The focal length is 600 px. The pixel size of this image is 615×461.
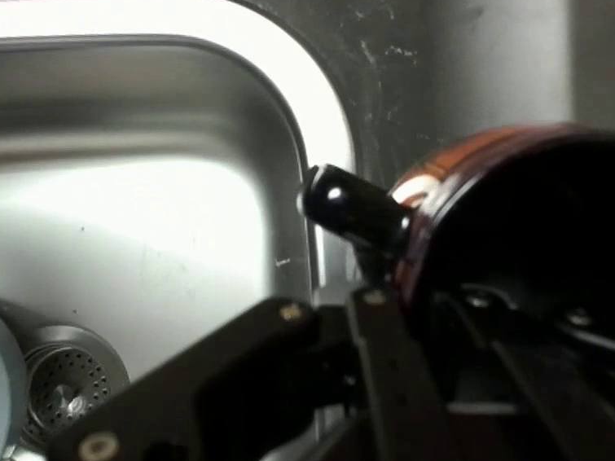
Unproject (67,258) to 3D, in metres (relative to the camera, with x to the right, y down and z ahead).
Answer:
(-0.191, 0.022, 0.464)

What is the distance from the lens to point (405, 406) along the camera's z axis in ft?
0.291

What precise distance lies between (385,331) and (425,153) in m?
0.225

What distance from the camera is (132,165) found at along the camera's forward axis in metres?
0.456

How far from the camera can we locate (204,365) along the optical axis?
10.3 centimetres

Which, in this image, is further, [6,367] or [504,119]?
[6,367]

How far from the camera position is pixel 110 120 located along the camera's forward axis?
0.446 metres

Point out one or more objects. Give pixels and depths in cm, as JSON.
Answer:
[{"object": "drain", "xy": [68, 388], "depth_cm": 47.2}]

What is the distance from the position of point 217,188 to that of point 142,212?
0.064 meters

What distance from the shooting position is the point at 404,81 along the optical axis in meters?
0.326

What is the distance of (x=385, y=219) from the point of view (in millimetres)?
154

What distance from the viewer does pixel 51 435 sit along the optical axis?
475mm

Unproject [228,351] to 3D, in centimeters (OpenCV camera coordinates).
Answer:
(-1.4, 2.2, 10.7)

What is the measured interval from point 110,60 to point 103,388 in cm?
25.9

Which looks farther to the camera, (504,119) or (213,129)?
(213,129)

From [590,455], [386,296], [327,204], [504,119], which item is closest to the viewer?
[590,455]

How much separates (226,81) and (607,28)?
0.703ft

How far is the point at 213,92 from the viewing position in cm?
40.3
